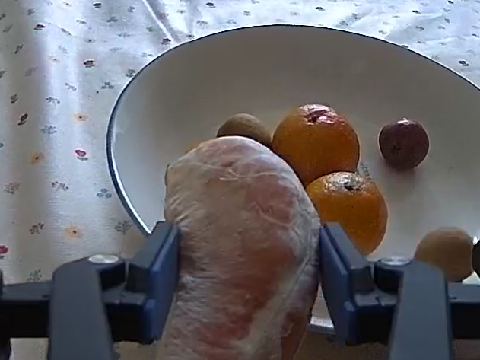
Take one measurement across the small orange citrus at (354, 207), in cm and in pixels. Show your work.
Actual size ≈ 3.6 cm
Edges: (320, 178), (384, 232)
Size in pixels = √((384 − 320)² + (232 − 178)²) = 84 px
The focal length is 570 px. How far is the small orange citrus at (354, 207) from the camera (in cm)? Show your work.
Depth = focal length × actual size / size in pixels = 570 × 3.6 / 84 = 24.4 cm
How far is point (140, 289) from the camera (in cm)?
10.4
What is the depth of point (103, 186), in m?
0.262
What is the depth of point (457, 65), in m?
0.398
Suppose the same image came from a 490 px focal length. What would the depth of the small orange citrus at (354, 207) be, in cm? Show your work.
Depth = focal length × actual size / size in pixels = 490 × 3.6 / 84 = 21.0 cm
